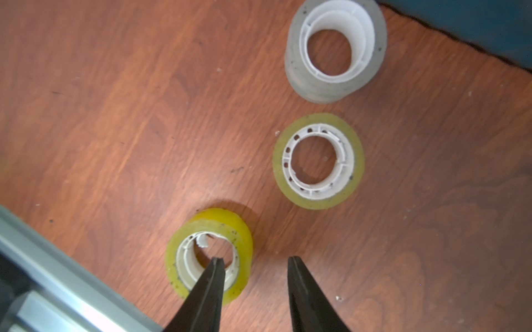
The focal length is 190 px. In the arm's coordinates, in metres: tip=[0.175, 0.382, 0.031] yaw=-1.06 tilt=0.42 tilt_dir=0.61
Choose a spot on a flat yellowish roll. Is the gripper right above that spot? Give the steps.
Flat yellowish roll: at (318, 201)
Going straight down, the gripper lands at: (262, 247)
Error right in the image ≈ 0.030 m
Error up in the image ≈ 0.033 m
Image right, in the arm's axes = (cos(yaw), sin(yaw)) = (cos(-1.06), sin(-1.06)) = (0.489, -0.872)
Image up, in the arm's axes = (-sin(yaw), cos(yaw)) = (0.872, 0.489)
Move = error right · image right + error up · image up = 0.030 · (0.489, -0.872) + 0.033 · (0.872, 0.489) = (0.043, -0.010) m
Target = tip + move = (0.175, 0.382) + (0.043, -0.010) = (0.218, 0.372) m
Distance to move = √(0.043² + (-0.010)²) = 0.044 m
Lined up (within 0.02 m)? 0.044 ≥ 0.02, so no
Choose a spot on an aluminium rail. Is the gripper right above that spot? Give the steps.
Aluminium rail: at (57, 273)
Going straight down, the gripper lands at: (262, 247)
Error right in the image ≈ -0.140 m
Error up in the image ≈ -0.021 m
Image right, in the arm's axes = (cos(yaw), sin(yaw)) = (cos(-1.06), sin(-1.06)) = (0.489, -0.872)
Image up, in the arm's axes = (-sin(yaw), cos(yaw)) = (0.872, 0.489)
Move = error right · image right + error up · image up = -0.140 · (0.489, -0.872) + (-0.021) · (0.872, 0.489) = (-0.087, 0.112) m
Target = tip + move = (0.175, 0.382) + (-0.087, 0.112) = (0.088, 0.494) m
Distance to move = √((-0.087)² + 0.112²) = 0.142 m
Lined up (within 0.02 m)? 0.142 ≥ 0.02, so no
